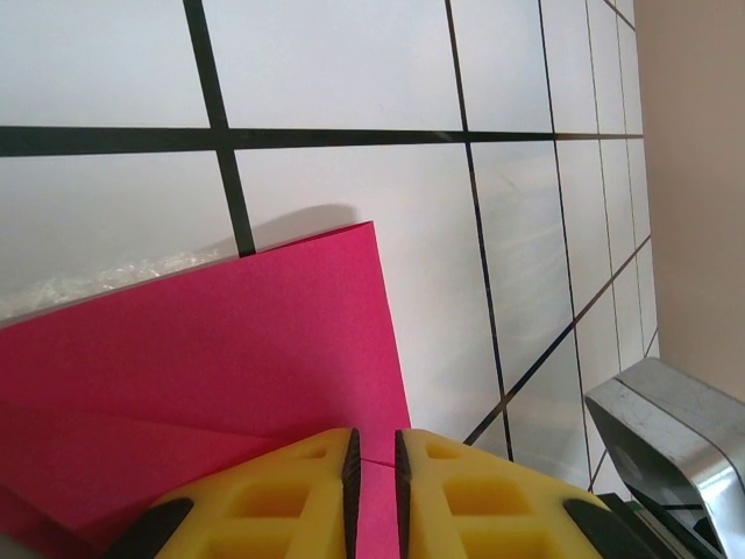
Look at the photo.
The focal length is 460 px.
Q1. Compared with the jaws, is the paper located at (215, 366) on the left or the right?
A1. Left.

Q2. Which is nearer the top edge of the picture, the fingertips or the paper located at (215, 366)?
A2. The paper located at (215, 366).

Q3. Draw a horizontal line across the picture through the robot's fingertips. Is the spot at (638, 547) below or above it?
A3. Below.

